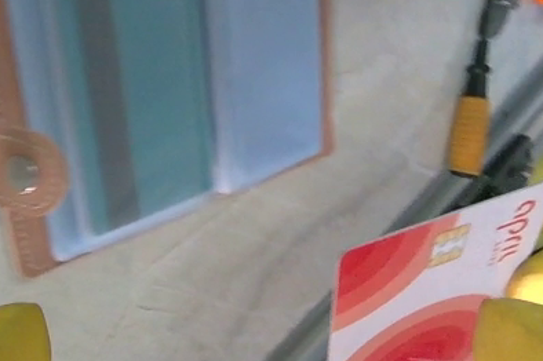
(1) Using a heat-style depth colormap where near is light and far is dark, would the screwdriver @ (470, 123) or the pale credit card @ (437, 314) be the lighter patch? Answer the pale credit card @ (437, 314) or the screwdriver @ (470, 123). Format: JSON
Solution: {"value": "the pale credit card"}
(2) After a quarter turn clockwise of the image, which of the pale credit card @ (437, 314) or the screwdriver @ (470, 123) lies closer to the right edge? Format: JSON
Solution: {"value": "the screwdriver"}
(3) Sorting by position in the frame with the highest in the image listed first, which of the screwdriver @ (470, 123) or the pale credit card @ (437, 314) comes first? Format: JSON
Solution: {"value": "the screwdriver"}
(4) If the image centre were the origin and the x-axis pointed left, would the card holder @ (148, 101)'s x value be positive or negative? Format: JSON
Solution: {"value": "positive"}
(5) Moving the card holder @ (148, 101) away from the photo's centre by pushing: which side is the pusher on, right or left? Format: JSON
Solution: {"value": "right"}
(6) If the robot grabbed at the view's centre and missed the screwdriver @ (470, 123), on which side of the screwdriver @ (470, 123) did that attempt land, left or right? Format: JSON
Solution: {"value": "left"}
